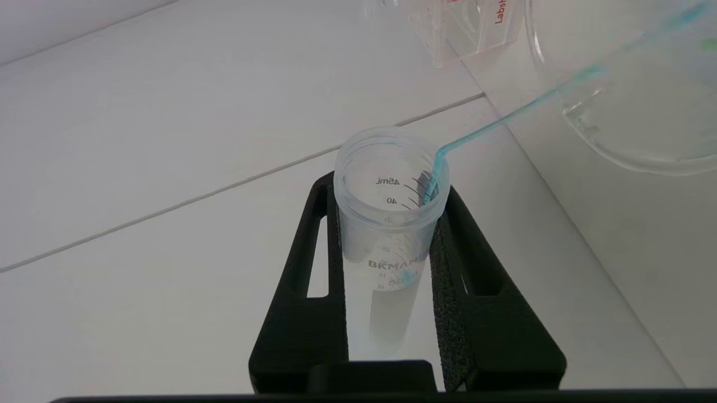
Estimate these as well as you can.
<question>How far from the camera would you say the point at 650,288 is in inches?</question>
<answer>11.0 inches</answer>
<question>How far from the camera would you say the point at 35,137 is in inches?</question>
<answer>18.7 inches</answer>
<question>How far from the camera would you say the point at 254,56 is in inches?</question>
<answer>19.0 inches</answer>
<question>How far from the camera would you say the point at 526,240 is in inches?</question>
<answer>13.4 inches</answer>
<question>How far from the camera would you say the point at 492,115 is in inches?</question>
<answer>16.0 inches</answer>
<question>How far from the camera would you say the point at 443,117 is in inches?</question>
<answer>16.2 inches</answer>
